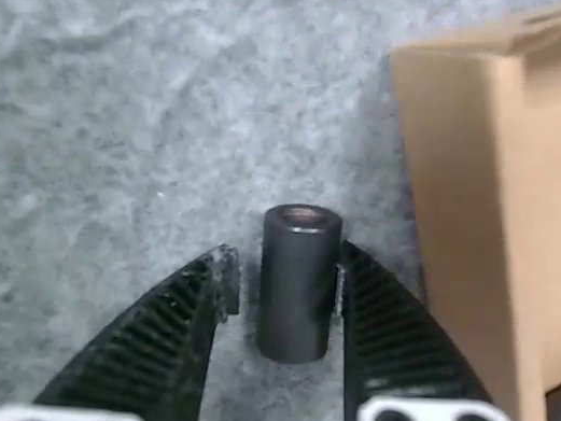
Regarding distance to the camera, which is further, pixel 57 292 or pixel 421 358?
pixel 57 292

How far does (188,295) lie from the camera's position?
11.4 cm

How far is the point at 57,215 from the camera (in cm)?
12.5

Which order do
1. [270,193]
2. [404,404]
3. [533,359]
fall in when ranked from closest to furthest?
[404,404] → [533,359] → [270,193]

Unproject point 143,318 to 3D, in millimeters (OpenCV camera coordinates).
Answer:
(-29, 23, 103)

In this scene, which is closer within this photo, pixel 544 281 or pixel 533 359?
pixel 533 359

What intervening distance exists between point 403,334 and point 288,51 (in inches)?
2.90

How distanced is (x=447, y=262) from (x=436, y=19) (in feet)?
0.212

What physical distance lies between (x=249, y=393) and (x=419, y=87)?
10.5 centimetres

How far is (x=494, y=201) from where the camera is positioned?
103mm

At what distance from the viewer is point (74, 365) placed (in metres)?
0.092

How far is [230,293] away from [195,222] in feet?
0.072

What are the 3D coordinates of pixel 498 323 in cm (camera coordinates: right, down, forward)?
(5.1, 2.6, 11.7)

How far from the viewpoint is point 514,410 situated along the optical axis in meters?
0.120

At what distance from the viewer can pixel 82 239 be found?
0.422ft

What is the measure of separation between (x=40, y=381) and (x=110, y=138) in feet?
0.243

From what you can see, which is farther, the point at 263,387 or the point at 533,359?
the point at 263,387

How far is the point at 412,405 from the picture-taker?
8.1 centimetres

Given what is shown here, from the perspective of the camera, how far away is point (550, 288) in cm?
16.0

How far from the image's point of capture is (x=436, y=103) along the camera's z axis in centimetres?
11.4

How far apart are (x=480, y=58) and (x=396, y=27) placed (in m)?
0.039

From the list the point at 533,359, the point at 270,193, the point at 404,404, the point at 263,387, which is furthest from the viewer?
the point at 263,387

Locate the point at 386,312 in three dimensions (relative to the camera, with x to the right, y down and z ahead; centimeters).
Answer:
(2.3, 2.2, 10.6)
